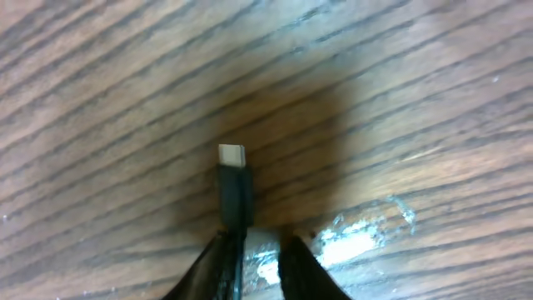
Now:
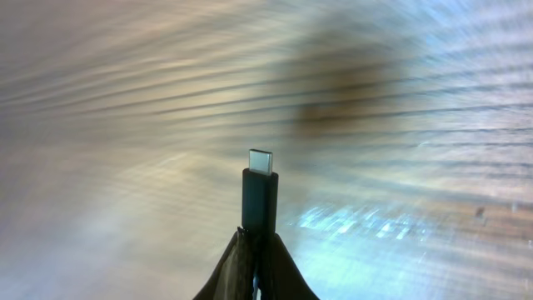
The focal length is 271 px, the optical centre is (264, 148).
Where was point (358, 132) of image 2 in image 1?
[148, 191]
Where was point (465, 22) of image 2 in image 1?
[193, 34]
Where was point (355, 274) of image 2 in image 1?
out of view
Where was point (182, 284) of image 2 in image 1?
out of view
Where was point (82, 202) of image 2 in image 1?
out of view
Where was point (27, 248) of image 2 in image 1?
out of view
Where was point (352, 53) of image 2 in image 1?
[95, 105]
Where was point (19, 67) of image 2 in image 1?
out of view
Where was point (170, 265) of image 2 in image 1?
out of view
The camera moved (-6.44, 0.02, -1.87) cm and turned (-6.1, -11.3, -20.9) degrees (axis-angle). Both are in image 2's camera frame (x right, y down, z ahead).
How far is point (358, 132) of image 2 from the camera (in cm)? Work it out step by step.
Same point in image 1: (148, 191)
Lens distortion: small
Corrected for the turn = (148, 191) rotated by (6.1, 11.3, 20.9) degrees = (204, 129)
Shift in x = 204 - 358 = -154 px
Pixels from centre = 204 - 264 = -60 px
Depth = (focal length * move right - pixels from centre * move ahead) / shift = (271 * (-6.44) - (-60) * (-1.87)) / (-154) = (-1745.24 - 112.2) / (-154) = -1857.44 / (-154) = 12.1 cm
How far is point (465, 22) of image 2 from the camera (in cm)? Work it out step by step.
Same point in image 1: (193, 34)
Lens distortion: small
Corrected for the turn = (193, 34) rotated by (6.1, 11.3, 20.9) degrees = (296, -8)
Shift in x = 296 - 465 = -169 px
Pixels from centre = 296 - 264 = 32 px
Depth = (focal length * move right - pixels from centre * move ahead) / shift = (271 * (-6.44) - 32 * (-1.87)) / (-169) = (-1745.24 - (-59.84)) / (-169) = -1685.4 / (-169) = 10.0 cm
